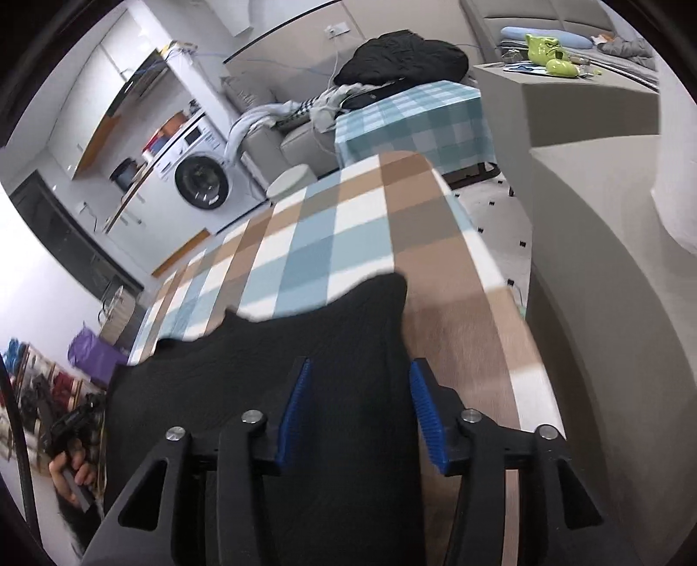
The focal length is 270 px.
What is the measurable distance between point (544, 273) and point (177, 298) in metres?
0.596

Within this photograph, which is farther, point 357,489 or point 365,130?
point 365,130

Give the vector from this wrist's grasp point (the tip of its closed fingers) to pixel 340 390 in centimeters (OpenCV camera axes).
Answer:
(-1.3, 2.5, 4.5)

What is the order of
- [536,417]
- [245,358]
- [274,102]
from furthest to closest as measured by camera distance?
[274,102], [245,358], [536,417]

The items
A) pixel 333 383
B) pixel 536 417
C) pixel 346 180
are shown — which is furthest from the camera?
pixel 346 180

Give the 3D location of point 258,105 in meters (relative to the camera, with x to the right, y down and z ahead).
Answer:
(-0.798, -1.563, 1.605)

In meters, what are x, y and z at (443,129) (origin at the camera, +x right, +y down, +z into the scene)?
(0.323, -0.650, 0.825)

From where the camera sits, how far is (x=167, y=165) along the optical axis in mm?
1685

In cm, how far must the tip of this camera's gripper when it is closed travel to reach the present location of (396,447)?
5.4

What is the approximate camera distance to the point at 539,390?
0.422 ft

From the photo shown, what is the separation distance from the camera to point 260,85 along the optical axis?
63.63 inches

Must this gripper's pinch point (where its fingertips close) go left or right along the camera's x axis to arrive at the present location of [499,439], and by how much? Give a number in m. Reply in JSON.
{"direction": "right", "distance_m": 0.041}

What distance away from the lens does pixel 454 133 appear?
83.3 cm

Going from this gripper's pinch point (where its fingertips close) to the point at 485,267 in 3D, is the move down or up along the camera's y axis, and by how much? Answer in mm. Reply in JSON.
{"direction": "up", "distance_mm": 63}

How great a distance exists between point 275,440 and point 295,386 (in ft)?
0.103

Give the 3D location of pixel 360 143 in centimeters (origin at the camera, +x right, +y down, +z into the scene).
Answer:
(0.7, -59.0, 88.2)

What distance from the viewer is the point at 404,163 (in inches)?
14.24

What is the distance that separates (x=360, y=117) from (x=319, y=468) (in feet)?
4.370

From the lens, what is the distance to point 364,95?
121.4cm

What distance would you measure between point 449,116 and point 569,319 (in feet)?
3.040

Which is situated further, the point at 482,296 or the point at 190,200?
the point at 190,200

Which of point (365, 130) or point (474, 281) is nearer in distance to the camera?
point (474, 281)

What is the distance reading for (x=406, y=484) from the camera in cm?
12.1

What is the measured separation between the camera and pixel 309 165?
1628mm

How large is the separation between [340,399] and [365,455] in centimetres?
4.4

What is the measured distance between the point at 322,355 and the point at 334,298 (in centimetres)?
5.7

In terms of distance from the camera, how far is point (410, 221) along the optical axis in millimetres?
273
